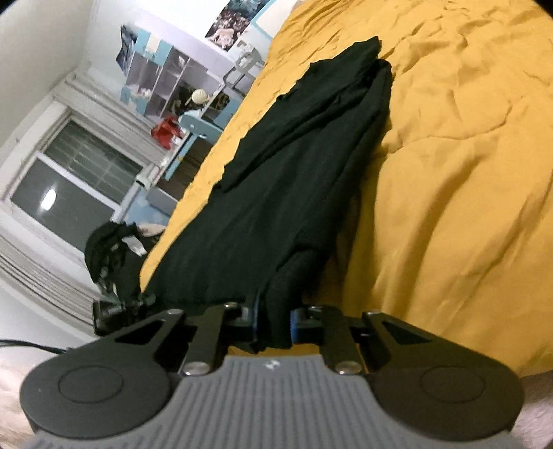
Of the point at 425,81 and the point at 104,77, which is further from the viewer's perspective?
the point at 104,77

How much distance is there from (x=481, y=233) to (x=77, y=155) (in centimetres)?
371.6

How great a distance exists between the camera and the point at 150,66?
83.39 inches

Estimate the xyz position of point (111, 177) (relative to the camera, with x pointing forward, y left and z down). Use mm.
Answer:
(2776, 2076, -703)

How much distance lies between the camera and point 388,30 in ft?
1.281

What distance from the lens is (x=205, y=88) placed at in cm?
235.3

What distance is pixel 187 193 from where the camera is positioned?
1.072m

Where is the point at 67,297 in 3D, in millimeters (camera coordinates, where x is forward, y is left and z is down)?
(2229, 2406, 749)

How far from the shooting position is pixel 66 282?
7.461 ft

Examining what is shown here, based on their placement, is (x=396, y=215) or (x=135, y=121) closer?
(x=396, y=215)

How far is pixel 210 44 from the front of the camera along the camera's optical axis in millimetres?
2011

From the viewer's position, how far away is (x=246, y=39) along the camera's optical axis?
1889mm

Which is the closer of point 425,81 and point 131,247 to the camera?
point 425,81

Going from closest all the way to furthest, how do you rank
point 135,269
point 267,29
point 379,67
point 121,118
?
point 379,67, point 267,29, point 135,269, point 121,118

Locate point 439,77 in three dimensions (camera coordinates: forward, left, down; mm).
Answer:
(193, -170, -161)

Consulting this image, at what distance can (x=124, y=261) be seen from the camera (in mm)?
2181

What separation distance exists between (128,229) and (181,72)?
5.538 ft

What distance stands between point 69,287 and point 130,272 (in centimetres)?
112.7

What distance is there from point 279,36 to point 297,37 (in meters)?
0.230

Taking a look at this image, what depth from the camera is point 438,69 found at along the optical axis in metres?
0.199

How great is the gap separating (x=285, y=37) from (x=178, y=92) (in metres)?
1.653

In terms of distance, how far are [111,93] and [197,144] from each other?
1492 millimetres

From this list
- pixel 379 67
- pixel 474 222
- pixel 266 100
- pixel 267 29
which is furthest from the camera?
pixel 267 29
